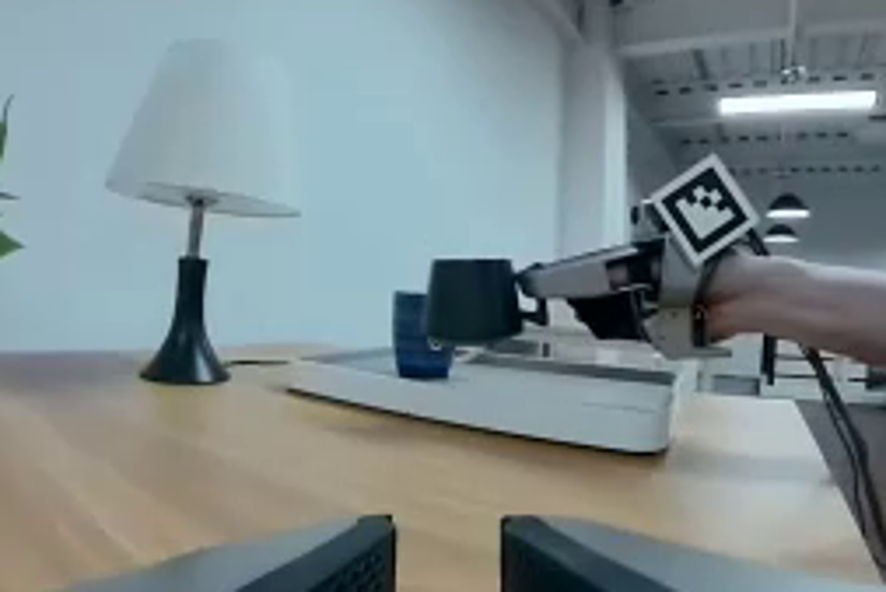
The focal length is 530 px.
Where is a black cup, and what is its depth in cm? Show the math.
Pixel: (471, 292)
Opposite edges: (428, 303), (520, 303)
Apparent size = 520 - 428 = 92 px
Actual size ≈ 6.8 cm
Depth = focal length × actual size / apparent size = 530 × 6.8 / 92 = 39.2 cm
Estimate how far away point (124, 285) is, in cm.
88.5
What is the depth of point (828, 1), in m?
2.087
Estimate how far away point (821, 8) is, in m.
2.109
